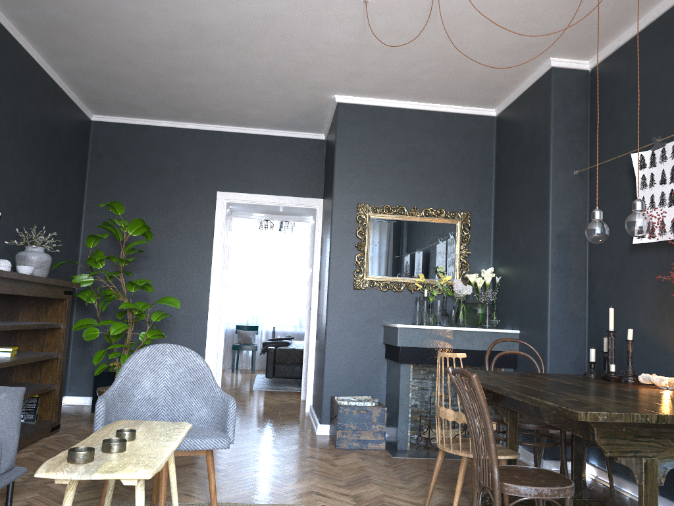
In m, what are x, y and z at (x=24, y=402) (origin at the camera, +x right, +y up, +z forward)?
(-2.40, -1.07, 4.47)

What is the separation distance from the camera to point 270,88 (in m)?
5.20

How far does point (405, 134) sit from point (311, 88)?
3.13 feet

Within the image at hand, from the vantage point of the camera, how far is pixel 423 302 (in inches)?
198

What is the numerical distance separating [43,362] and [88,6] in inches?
105

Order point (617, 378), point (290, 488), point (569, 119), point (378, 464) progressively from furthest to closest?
1. point (569, 119)
2. point (378, 464)
3. point (290, 488)
4. point (617, 378)

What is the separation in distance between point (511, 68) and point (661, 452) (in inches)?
130

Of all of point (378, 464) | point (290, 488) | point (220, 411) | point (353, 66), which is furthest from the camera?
point (353, 66)

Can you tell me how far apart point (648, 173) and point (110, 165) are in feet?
16.5

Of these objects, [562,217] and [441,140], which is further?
[441,140]

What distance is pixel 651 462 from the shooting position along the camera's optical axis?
2106 mm

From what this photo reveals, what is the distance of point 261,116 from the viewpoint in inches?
234

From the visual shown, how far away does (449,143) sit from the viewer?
5392 mm

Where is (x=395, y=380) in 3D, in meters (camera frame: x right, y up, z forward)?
(0.48, -0.96, 4.76)

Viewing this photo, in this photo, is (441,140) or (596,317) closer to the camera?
(596,317)

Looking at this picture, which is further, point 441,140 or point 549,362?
point 441,140

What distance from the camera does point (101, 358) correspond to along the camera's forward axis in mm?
5104

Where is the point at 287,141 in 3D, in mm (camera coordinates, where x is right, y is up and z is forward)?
(-544, 1323, 6389)

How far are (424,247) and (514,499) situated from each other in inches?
97.9

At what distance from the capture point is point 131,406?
2.91m

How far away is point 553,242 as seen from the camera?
425 centimetres

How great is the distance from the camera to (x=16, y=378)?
14.9 ft

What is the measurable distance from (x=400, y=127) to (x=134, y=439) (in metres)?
4.05
